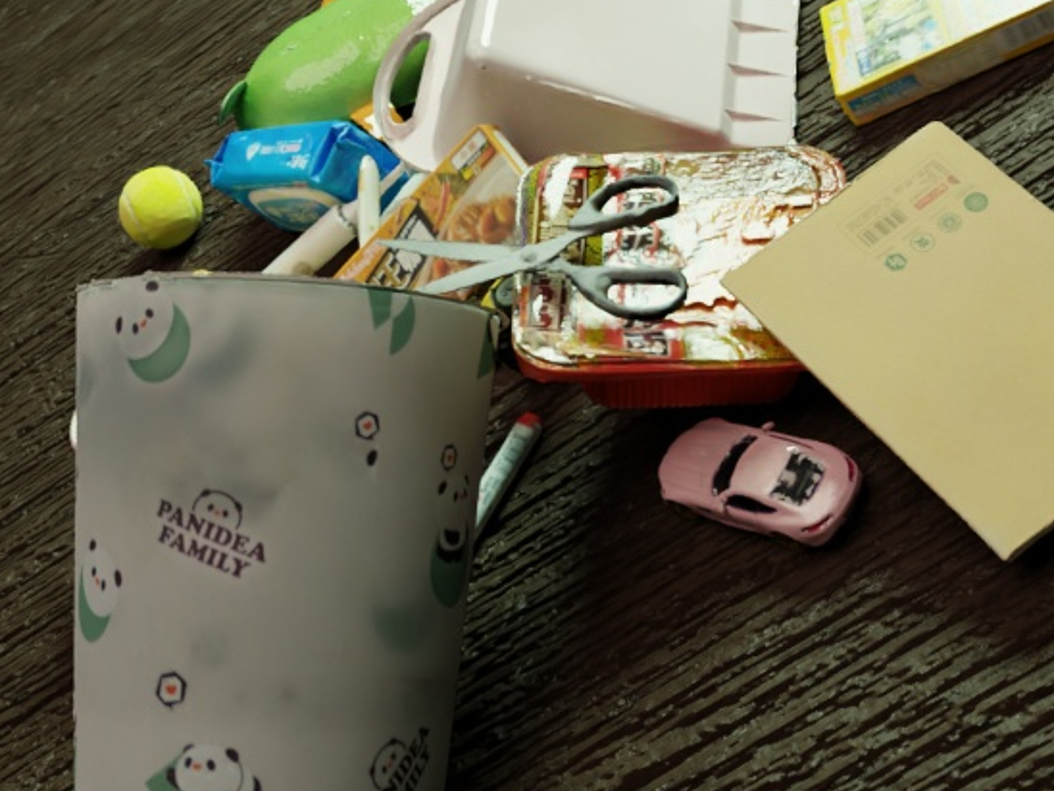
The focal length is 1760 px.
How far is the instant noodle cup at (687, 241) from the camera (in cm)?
96.6
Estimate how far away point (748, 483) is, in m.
0.89
